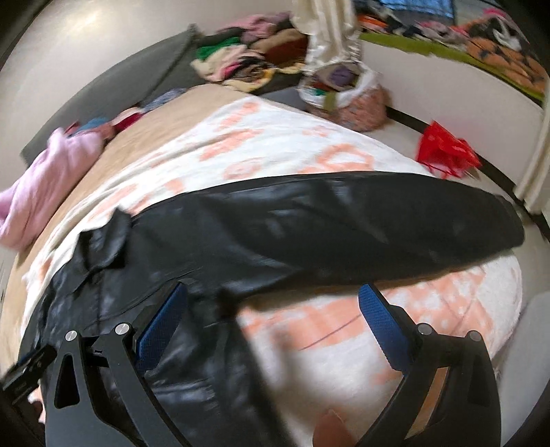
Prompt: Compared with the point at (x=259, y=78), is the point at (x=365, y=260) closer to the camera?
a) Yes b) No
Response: a

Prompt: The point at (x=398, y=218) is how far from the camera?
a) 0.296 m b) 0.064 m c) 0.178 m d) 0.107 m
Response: c

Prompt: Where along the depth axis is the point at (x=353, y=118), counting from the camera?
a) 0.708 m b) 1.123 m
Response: b

